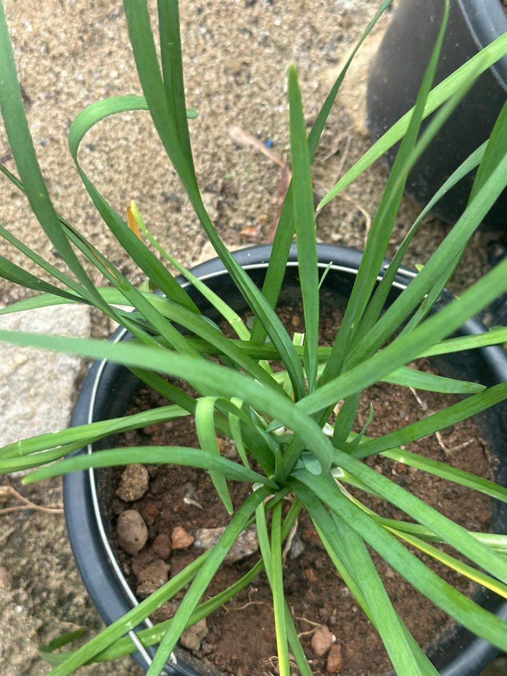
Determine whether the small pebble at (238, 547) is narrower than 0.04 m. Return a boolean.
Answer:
true
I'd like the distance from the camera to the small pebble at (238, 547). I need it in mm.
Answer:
418
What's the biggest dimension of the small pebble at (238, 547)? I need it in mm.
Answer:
38
